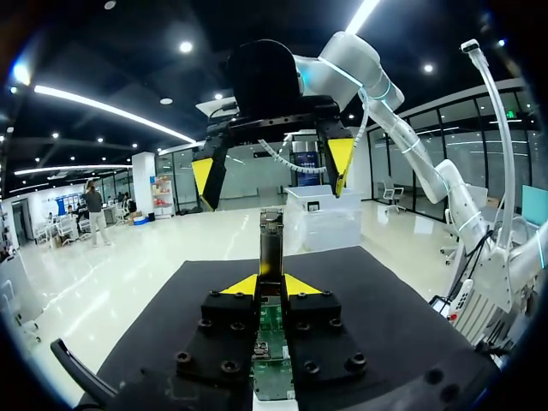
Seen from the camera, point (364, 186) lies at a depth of 509 cm.
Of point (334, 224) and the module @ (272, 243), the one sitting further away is point (334, 224).
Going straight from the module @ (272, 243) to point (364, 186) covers 572 cm.
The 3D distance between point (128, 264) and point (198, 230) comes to 183 cm.
